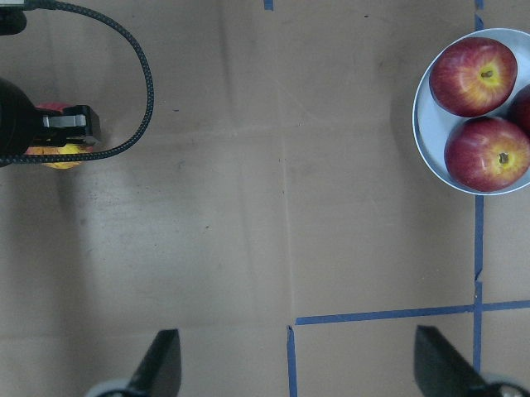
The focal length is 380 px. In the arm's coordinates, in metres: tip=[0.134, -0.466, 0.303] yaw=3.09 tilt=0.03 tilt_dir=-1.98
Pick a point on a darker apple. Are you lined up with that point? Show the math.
Darker apple: at (472, 80)
Where the gripper would land: (276, 228)
Offset right in the picture ≈ 0.190 m
Offset up in the picture ≈ 0.151 m
Picture right, in the arm's axes = (cos(yaw), sin(yaw)) = (cos(3.09), sin(3.09)) = (-0.999, 0.052)
Picture up, in the arm's axes = (-sin(yaw), cos(yaw)) = (-0.052, -0.999)
Move = offset right × picture right + offset up × picture up = 0.190 × (-0.999, 0.052) + 0.151 × (-0.052, -0.999) = (-0.198, -0.141) m
Goal = tip + move = (0.134, -0.466) + (-0.198, -0.141) = (-0.064, -0.607) m
Length of the move = √((-0.198)² + (-0.141)²) = 0.243 m
Lined up (within 0.02 m)? 0.243 ≥ 0.02, so no
